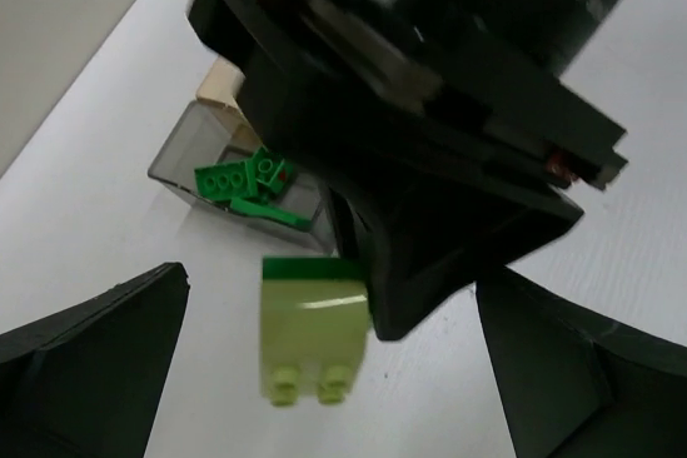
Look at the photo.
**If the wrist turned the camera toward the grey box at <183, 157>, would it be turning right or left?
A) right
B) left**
B)

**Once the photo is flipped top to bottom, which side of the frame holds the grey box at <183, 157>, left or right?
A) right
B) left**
B)

